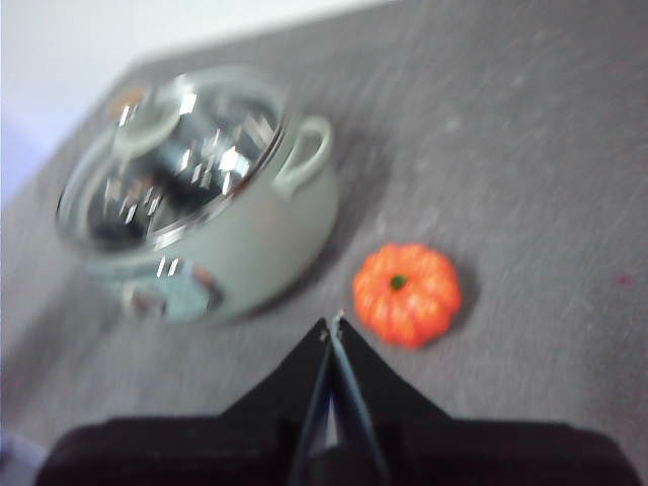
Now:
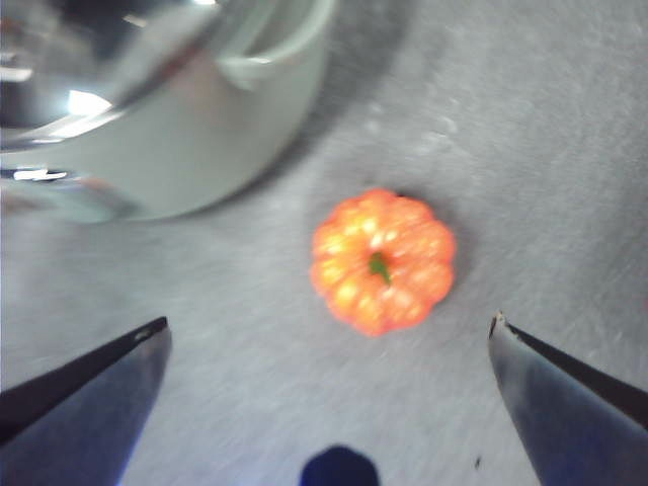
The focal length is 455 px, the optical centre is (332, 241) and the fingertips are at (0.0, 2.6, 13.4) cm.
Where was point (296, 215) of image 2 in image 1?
[338, 294]
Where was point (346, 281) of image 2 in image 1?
[379, 301]
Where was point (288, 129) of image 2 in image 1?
[321, 235]
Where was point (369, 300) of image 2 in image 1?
[398, 308]
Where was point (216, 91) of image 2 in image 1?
[270, 201]
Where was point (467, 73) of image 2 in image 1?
[435, 184]
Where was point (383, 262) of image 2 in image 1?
[401, 280]
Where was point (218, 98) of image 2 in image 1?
[272, 206]
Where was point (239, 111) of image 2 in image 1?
[286, 216]
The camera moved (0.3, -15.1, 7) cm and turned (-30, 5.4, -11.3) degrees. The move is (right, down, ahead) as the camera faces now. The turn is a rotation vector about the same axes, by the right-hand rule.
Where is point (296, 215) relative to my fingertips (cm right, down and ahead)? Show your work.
Same point in image 1: (338, 294)
Lens distortion: small
Without the rotation = (338, 294) rotated by (30, -5.4, 11.3) degrees = (307, 41)
Disparity in y = 41 − 215 = -174 px
Pixels from centre = 41 − 241 = -200 px
Depth = (focal length × move down − pixels from centre × move ahead) ÷ disparity = (455 × (-15.1) − (-200) × 7) ÷ (-174) = (-6870.5 − (-1400)) ÷ (-174) = -5470.5 ÷ (-174) = 31.4 cm
Right of the camera = (x − centre x) × depth ÷ focal length = (296 − 332) × 31.4 ÷ 455 = -2.5 cm
Down from the camera = (y − centre y) × depth ÷ focal length = (215 − 241) × 31.4 ÷ 455 = -1.8 cm
From the fingertips = (right, down, depth) − fingertips = (-2.5, -1.8, 31.4) − (0.0, 2.6, 13.4) = (-2.5, -4.4, 18.0) cm
Would closing now pinch that exact spot? no
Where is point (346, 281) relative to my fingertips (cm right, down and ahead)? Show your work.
Same point in image 1: (379, 301)
Lens distortion: small
Without the rotation = (379, 301) rotated by (30, -5.4, 11.3) degrees = (348, 59)
Disparity in y = 59 − 281 = -222 px
Pixels from centre = 59 − 241 = -182 px
Depth = (focal length × move down − pixels from centre × move ahead) ÷ disparity = (455 × (-15.1) − (-182) × 7) ÷ (-222) = (-6870.5 − (-1274)) ÷ (-222) = -5596.5 ÷ (-222) = 25.2 cm
Right of the camera = (x − centre x) × depth ÷ focal length = (346 − 332) × 25.2 ÷ 455 = 0.8 cm
Down from the camera = (y − centre y) × depth ÷ focal length = (281 − 241) × 25.2 ÷ 455 = 2.2 cm
From the fingertips = (right, down, depth) − fingertips = (0.8, 2.2, 25.2) − (0.0, 2.6, 13.4) = (0.8, -0.4, 11.8) cm
Would closing now pinch that exact spot? no
